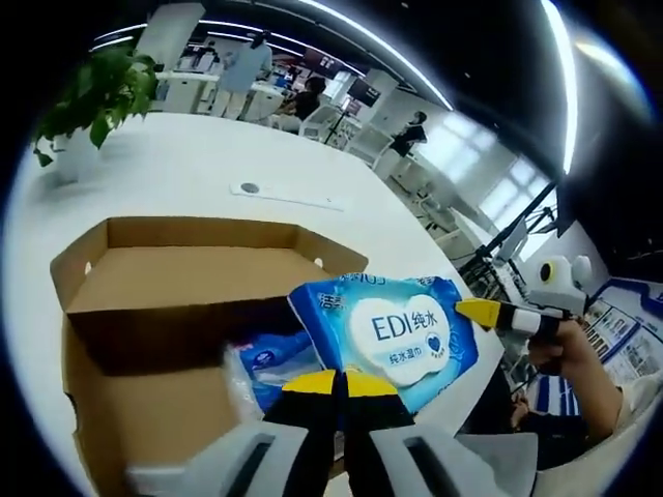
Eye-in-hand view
### Who's farther from the camera here, pixel column 229, row 179 or pixel column 279, row 286?
pixel column 229, row 179

### the depth at pixel column 224, row 392 (centimeters)? Leave out the unit.
17.1

### Determine whether pixel column 304, row 230 or pixel column 337, row 204 is closer to the camera.
pixel column 304, row 230

### camera to pixel column 205, row 315 distance pls
Report lengths in centimeters. Leave out the unit.
14.9

### How far away from the viewer does pixel column 223, row 340 sit (centimeters)? Leave out the unit.
18.2

